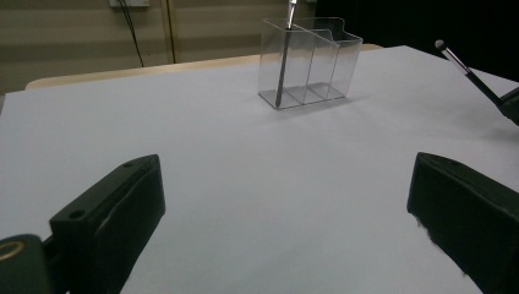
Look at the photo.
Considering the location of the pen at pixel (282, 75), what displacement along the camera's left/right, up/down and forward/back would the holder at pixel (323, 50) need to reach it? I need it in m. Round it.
0.05 m to the left; 0.03 m down; 0.00 m back
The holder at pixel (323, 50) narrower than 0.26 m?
yes
